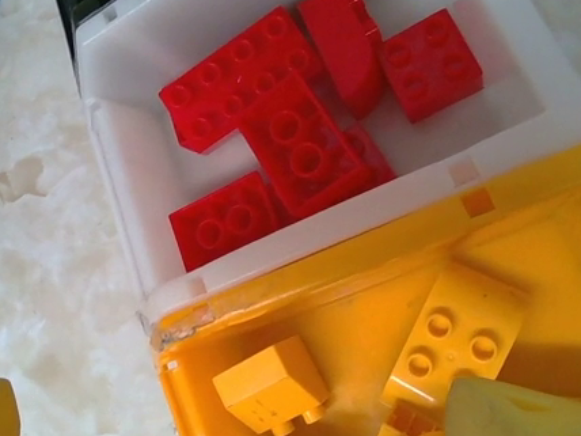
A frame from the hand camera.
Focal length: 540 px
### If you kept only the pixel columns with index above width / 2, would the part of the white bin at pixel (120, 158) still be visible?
no

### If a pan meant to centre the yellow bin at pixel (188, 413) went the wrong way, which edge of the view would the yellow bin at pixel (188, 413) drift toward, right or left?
left

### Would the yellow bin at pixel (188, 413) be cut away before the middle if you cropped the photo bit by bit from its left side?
yes

